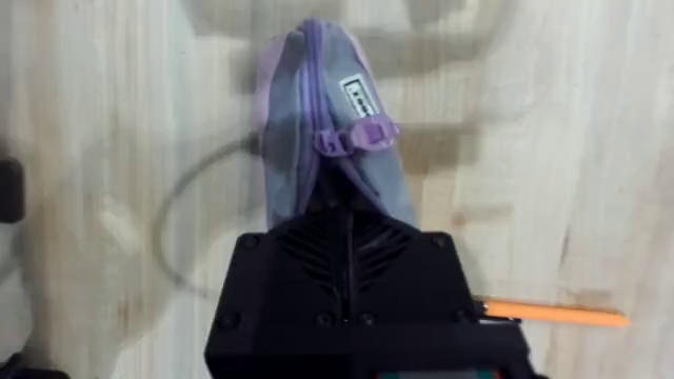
Next, the distance between the orange pen located at column 553, row 314 and pixel column 102, row 339. Answer in centimeters. Reply in plain English.
=> Best guess: 35.7 cm.
Guess how far the orange pen located at column 553, row 314 is from the lens. Answer in centimeters. Reply in plain English.
=> 29.6 cm from the camera.
Are the camera and pixel column 393, row 87 separated by more than 13 cm?
=> Yes.
Say the depth of pixel column 523, row 48. Answer in centimeters. Reply in plain English.
=> Roughly 27.0 cm.
Which one is closer up, pixel column 102, row 339 or pixel column 137, row 36? Reply in plain English.
=> Pixel column 137, row 36, by the look of it.
Can you tell how far pixel column 195, row 59 is from the camera? Answer in centimeters. Reply in plain English.
=> It's 27.2 cm away.
In three-dimensional space, how far apart are pixel column 132, row 111 and pixel column 448, row 35? Answer in centimeters. Reply in plain English.
=> Estimated: 23.1 cm.
Estimate depth: pixel column 448, row 35. Answer in centimeters. Reply in plain English.
=> 26.9 cm or so.
